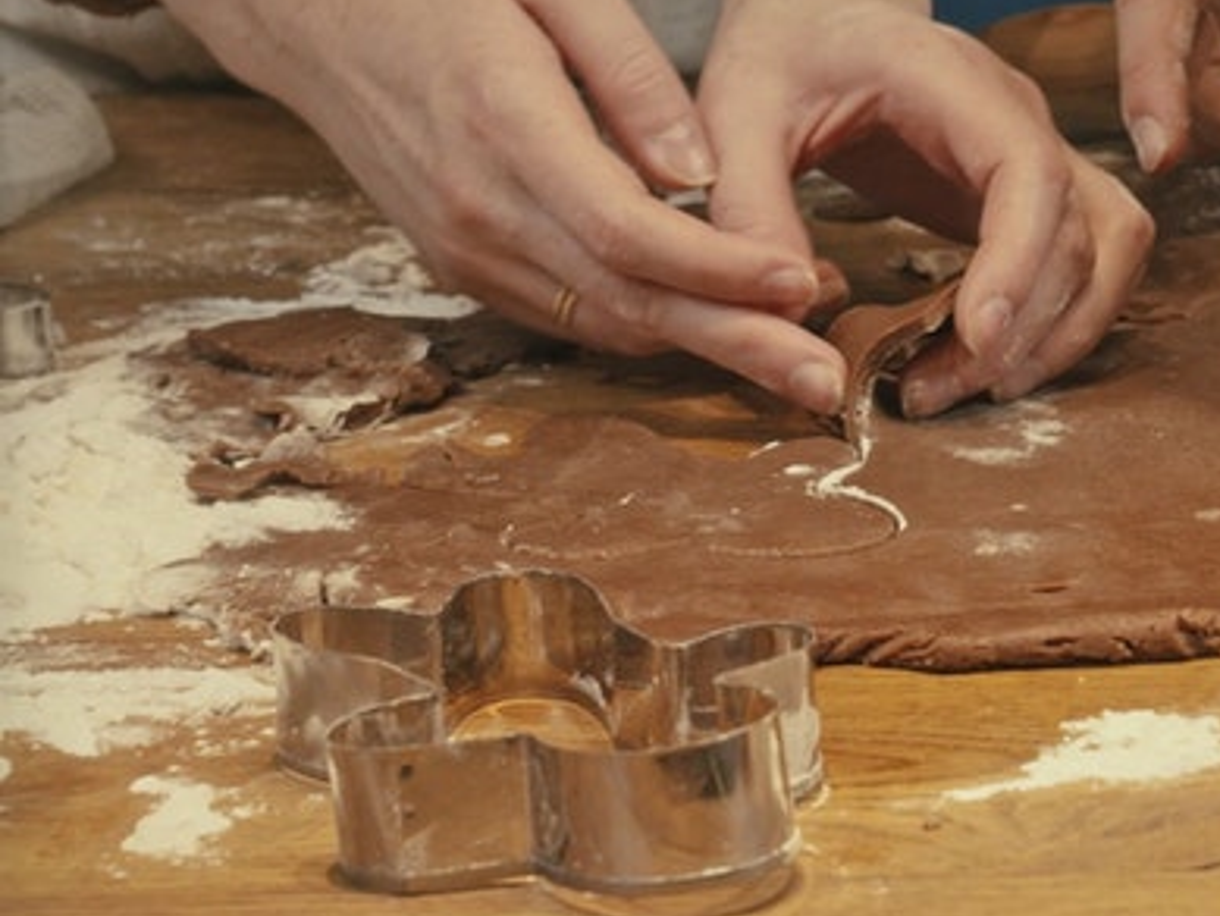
Query: what length is the metal cookie cutter at (550, 745)
Give it in cm. Digits only.
Result: 9.0
Query: Estimate the camera's range to the metal cookie cutter at (550, 745). Give it in cm. Digits only.
Result: 80.0
